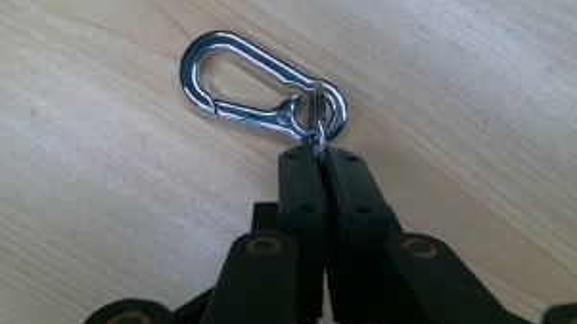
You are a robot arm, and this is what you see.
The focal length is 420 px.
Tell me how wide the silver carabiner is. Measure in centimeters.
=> 2.0 centimetres
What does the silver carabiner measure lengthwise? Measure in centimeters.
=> 4.9 centimetres
